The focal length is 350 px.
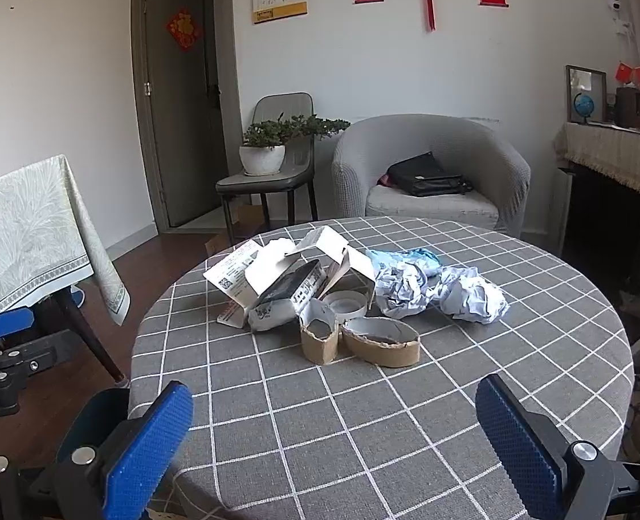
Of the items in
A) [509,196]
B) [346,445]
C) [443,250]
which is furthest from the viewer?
[509,196]

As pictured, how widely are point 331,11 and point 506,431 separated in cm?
193.7

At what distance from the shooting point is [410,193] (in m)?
1.324

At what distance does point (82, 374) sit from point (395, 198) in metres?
1.321

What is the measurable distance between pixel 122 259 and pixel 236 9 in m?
1.702

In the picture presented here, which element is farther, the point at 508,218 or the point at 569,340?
the point at 508,218

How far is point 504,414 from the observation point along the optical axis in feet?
0.273

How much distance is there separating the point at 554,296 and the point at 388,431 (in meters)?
0.231

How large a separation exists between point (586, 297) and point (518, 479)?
12.06 inches

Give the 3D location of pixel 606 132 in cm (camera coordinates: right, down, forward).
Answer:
(103.3, -48.6, 89.5)

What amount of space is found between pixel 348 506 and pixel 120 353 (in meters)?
1.245

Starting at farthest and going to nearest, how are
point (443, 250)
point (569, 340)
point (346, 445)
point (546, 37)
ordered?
point (546, 37)
point (443, 250)
point (569, 340)
point (346, 445)

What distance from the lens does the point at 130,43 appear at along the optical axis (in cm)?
186.7

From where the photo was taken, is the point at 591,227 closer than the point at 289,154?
Yes

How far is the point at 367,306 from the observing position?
0.965 ft

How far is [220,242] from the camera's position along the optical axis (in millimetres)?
1884

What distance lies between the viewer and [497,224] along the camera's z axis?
1125mm

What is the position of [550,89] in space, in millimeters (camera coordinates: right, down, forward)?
(1106, -852, 1288)

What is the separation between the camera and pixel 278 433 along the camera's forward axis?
19.1 cm

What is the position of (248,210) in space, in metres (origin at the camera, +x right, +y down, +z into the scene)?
(-0.415, -0.289, 2.005)

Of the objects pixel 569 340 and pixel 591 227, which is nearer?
pixel 569 340

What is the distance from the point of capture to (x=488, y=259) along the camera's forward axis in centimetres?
38.8

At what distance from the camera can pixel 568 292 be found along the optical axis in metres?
0.297
